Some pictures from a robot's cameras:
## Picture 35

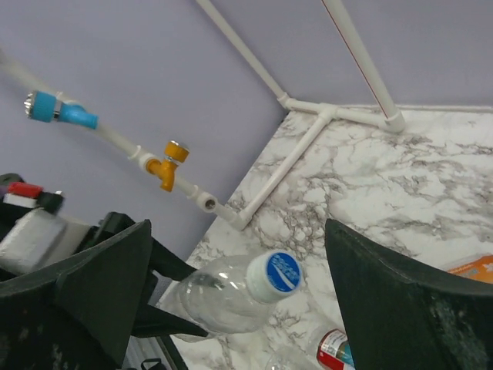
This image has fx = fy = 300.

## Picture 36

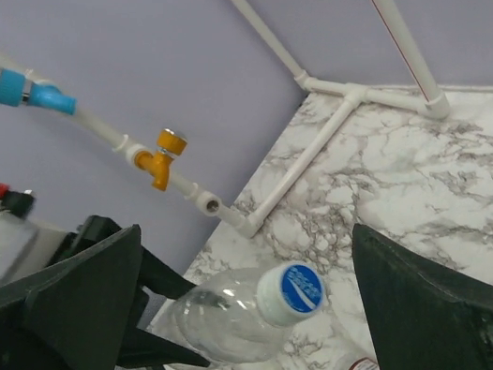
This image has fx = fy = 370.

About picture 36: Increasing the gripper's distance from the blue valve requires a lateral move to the right.
